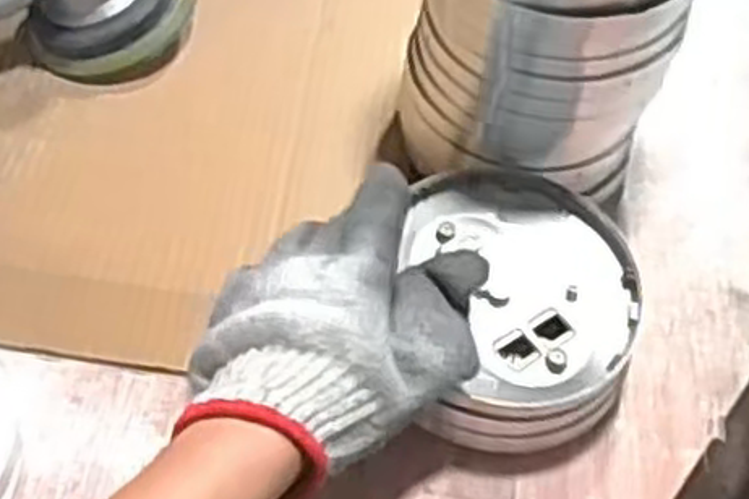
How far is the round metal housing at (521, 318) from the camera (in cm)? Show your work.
Edge pixels: (517, 171), (517, 456)
Physical span: about 14.5 cm
Span in the image = 456 - 171 = 285 px
Focal length: about 1110 px
Depth = focal length * physical span / span in the image = 1110 * 14.5 / 285 = 56.5 cm
